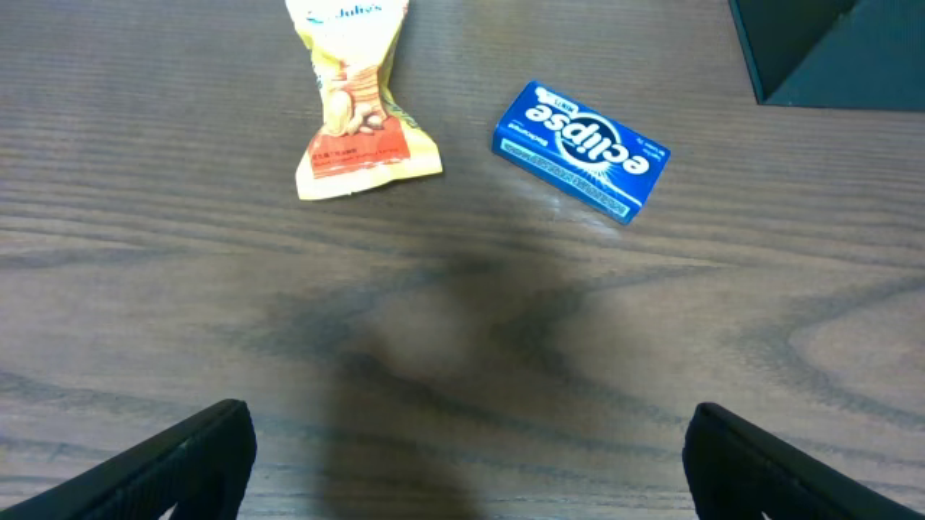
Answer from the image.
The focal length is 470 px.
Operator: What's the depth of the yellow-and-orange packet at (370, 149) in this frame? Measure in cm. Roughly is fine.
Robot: 21 centimetres
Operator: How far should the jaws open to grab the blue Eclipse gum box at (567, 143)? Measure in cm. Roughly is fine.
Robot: 4 centimetres
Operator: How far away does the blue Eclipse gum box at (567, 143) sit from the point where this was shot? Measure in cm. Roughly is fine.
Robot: 22 centimetres
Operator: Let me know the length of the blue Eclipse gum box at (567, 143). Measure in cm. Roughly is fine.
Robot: 8 centimetres
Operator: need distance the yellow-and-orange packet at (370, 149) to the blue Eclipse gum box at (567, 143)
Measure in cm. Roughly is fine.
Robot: 9 centimetres
